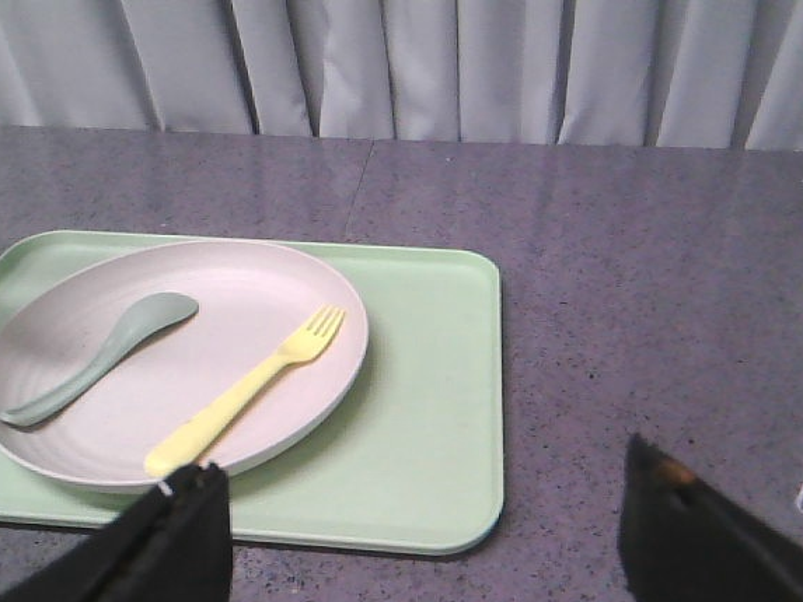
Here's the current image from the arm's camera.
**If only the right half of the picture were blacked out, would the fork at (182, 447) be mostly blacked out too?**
no

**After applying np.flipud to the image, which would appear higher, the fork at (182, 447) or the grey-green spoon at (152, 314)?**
the fork

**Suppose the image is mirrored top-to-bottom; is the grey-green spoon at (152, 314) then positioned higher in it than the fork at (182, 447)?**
no

